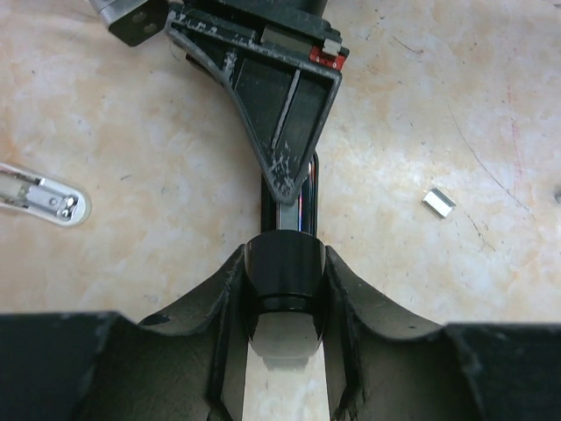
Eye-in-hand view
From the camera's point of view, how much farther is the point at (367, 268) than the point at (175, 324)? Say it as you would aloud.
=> Eighteen centimetres.
